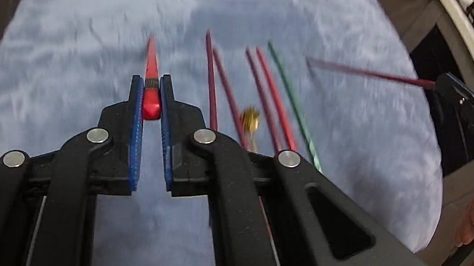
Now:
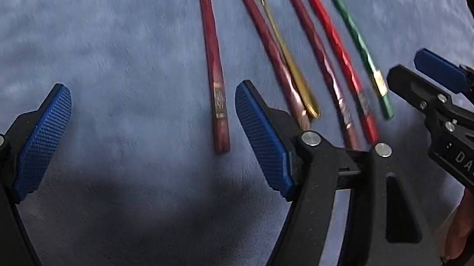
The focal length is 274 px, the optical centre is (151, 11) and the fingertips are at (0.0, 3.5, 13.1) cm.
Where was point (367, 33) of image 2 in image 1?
[323, 153]
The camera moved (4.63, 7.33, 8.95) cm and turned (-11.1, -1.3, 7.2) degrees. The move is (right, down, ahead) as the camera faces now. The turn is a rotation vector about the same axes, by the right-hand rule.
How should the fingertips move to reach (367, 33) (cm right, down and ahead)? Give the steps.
Same point in image 1: (323, 153)
Lens distortion: too large to triangulate
Depth ≈ 17.3 cm
Right of the camera ≈ 17.8 cm
Down from the camera ≈ 1.8 cm
From the fingertips = (right, down, depth) − fingertips = (17.8, 1.8, 17.3) − (0.0, 3.5, 13.1) = (17.8, -1.7, 4.2) cm
Would closing now pinch that exact spot? no
